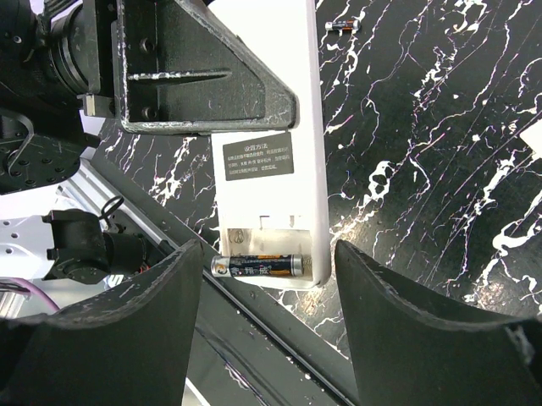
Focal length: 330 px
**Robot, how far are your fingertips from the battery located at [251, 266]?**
0.4 in

